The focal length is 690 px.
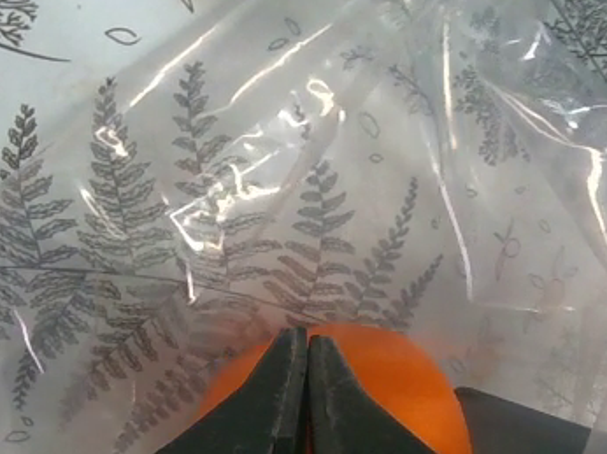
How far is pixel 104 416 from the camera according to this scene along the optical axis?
6.68 inches

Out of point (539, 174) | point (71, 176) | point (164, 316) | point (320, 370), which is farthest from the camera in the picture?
point (539, 174)

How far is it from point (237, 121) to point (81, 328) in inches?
2.40

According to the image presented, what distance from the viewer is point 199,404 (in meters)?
0.182

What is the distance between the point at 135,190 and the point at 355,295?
72 mm

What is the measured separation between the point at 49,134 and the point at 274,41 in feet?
0.181

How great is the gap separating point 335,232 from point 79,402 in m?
0.079

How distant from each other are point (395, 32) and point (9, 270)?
0.110 metres

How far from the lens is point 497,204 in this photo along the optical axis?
0.215 metres

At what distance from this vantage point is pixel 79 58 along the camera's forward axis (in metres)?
0.144

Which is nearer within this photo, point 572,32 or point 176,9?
point 176,9

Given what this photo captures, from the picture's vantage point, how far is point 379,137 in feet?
0.612

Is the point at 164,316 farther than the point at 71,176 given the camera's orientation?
Yes

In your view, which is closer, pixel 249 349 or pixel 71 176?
pixel 71 176

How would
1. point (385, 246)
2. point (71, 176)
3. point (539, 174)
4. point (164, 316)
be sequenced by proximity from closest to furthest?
point (71, 176) → point (164, 316) → point (385, 246) → point (539, 174)

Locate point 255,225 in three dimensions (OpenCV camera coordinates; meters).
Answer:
(-0.012, 0.000, 0.175)

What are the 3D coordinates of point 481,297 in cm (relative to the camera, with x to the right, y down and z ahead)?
(5.8, 2.3, 22.4)

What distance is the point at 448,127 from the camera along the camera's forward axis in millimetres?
197

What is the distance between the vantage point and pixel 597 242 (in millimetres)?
245

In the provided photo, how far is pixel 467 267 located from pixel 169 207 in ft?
0.330

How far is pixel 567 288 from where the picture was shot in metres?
0.244

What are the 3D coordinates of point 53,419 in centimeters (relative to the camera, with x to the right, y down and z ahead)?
(-6.0, 4.6, 16.3)

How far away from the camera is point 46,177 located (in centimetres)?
14.8
